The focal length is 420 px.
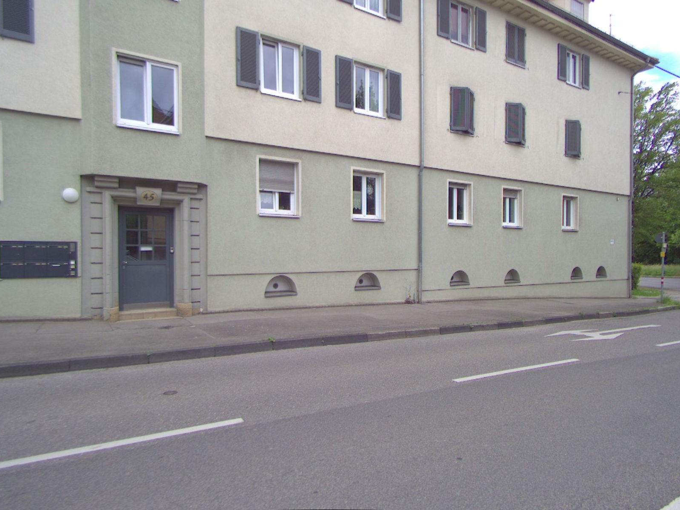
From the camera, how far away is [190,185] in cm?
963

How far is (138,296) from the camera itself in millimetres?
9525

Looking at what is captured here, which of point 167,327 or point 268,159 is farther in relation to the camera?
point 268,159

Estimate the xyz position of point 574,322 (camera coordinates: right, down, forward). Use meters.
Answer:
(6.21, 1.73, 11.19)

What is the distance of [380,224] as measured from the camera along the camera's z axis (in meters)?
12.8

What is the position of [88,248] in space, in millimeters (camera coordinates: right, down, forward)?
(-5278, -126, 8697)

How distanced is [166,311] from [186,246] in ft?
4.93

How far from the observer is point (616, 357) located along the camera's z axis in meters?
6.97

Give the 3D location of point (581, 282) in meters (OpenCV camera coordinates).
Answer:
(10.74, 1.19, 18.79)

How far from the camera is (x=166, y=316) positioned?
9.39m

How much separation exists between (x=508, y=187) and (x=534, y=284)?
393 centimetres

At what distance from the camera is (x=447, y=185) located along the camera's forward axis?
628 inches

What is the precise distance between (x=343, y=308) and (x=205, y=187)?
181 inches

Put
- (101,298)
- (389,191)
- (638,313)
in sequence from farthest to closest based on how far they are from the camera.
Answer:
(638,313) > (389,191) > (101,298)

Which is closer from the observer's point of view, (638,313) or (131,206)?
(131,206)

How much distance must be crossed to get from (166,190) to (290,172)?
3248mm

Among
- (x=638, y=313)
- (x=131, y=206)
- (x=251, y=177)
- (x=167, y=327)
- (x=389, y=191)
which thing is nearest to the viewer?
(x=167, y=327)

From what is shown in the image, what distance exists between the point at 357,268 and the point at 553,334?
5373 mm

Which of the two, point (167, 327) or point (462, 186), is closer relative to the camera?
point (167, 327)

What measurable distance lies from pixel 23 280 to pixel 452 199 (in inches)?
485

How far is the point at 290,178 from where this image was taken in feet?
37.0

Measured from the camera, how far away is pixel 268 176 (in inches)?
432

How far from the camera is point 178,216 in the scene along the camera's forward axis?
31.5ft
